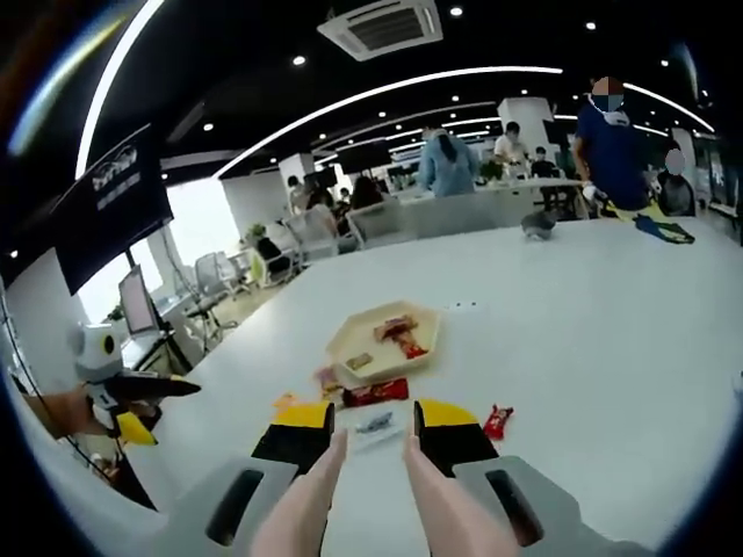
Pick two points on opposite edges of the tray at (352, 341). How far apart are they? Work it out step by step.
Physical size ≈ 20.1 cm
Opposite edges: (331, 359), (438, 325)
Apparent size = sqrt((438 - 331)^2 + (359 - 325)^2) = 112 px
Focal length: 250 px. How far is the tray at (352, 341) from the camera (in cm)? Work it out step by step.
Distance = focal length * physical size / apparent size = 250 * 20.1 / 112 = 44.9 cm
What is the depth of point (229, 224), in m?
4.830
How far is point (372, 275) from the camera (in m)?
0.812
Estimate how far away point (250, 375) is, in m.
0.461
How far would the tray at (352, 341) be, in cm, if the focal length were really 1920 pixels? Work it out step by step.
Distance = focal length * physical size / apparent size = 1920 * 20.1 / 112 = 344.6 cm
